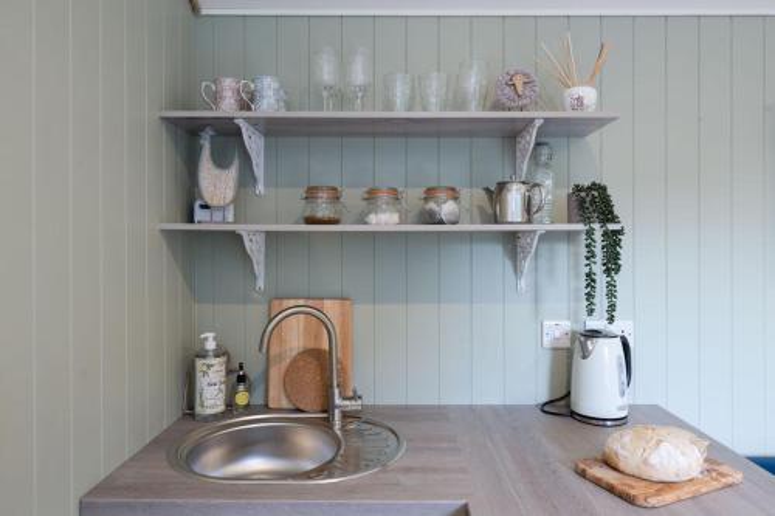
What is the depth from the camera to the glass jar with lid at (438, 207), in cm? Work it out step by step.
Opposite edges: (440, 185), (440, 224)
True size parallel to the image plane ≈ 11.2 cm
Size in the image = 224 - 185 = 39 px
Focal length ≈ 490 px
Depth = focal length * true size / size in the image = 490 * 11.2 / 39 = 140.7 cm
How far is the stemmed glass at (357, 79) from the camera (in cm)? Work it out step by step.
Opposite edges: (359, 47), (359, 111)
True size parallel to the image plane ≈ 19.0 cm
Size in the image = 111 - 47 = 64 px
Depth = focal length * true size / size in the image = 490 * 19.0 / 64 = 145.5 cm
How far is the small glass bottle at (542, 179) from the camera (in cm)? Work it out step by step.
Opposite edges: (543, 141), (541, 224)
True size parallel to the image plane ≈ 25.9 cm
Size in the image = sqrt((543 - 541)^2 + (224 - 141)^2) = 83 px
Depth = focal length * true size / size in the image = 490 * 25.9 / 83 = 152.9 cm
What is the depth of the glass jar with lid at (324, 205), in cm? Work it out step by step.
Opposite edges: (322, 185), (322, 224)
True size parallel to the image plane ≈ 11.5 cm
Size in the image = 224 - 185 = 39 px
Depth = focal length * true size / size in the image = 490 * 11.5 / 39 = 144.5 cm
